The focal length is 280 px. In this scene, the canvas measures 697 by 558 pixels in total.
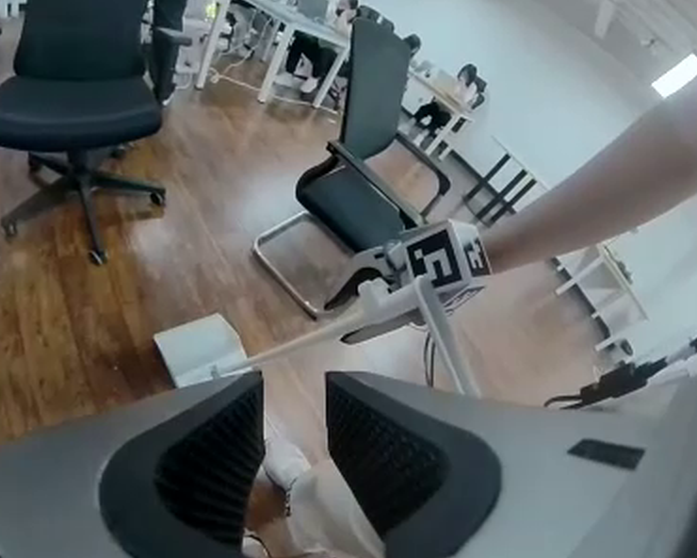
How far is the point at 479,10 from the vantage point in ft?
9.75

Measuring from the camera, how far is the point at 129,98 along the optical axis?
542 mm

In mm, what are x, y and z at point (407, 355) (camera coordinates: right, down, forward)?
(292, 374, 1415)

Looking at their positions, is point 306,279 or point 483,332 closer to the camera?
point 306,279

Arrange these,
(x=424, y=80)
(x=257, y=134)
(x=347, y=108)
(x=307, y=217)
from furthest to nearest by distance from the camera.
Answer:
1. (x=424, y=80)
2. (x=257, y=134)
3. (x=307, y=217)
4. (x=347, y=108)

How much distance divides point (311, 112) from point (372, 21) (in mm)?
2055

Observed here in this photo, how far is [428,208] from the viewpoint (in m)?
1.25

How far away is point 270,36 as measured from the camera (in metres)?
2.34

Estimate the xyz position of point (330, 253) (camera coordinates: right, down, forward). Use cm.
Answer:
(-9.1, -13.0, 146.9)

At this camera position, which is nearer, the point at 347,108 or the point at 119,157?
the point at 347,108

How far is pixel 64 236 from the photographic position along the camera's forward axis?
0.71 meters

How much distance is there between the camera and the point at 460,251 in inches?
10.49

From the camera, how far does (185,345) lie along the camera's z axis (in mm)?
824

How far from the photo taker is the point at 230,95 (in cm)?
182.8

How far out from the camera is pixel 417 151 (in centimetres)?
114.1

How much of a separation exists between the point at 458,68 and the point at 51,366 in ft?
17.08

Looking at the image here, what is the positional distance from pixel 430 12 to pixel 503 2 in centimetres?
114.5

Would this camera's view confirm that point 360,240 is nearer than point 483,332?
Yes

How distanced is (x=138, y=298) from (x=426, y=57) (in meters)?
4.97

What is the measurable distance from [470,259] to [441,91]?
348.7cm

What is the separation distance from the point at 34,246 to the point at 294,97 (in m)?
2.59

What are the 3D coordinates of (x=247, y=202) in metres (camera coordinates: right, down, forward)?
(-0.505, -0.380, 1.330)

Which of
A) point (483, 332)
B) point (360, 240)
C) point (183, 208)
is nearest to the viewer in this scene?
point (360, 240)
